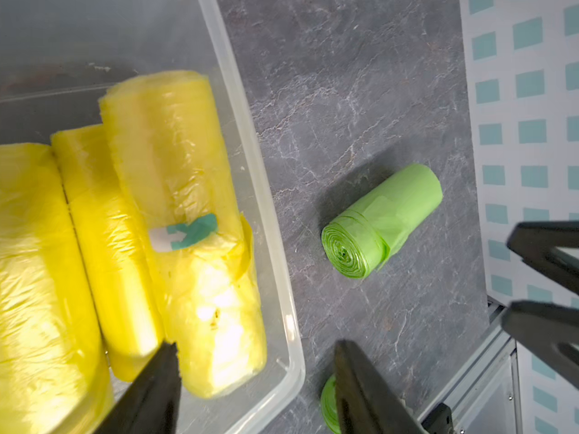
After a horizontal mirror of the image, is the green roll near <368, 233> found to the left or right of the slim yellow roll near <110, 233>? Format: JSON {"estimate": "left"}
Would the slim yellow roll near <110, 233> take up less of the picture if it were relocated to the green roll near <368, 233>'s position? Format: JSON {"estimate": "yes"}
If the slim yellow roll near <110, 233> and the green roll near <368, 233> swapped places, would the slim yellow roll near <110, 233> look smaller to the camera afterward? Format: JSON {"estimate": "yes"}
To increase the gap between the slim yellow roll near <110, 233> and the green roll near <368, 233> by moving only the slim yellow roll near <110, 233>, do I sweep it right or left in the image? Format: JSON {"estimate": "left"}
